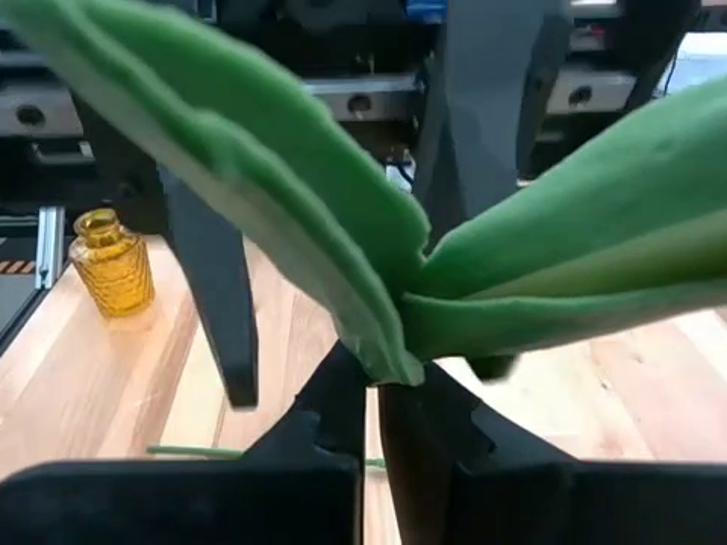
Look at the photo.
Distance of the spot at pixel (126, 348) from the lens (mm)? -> Approximately 457mm.
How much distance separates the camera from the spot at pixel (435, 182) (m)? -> Approximately 0.112m.
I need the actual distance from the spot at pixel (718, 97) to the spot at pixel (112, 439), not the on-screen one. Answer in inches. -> Approximately 16.7in.
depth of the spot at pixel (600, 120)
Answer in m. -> Approximately 0.148m.
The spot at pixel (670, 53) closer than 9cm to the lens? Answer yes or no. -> No.
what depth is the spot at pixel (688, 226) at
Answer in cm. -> Approximately 7.0cm.
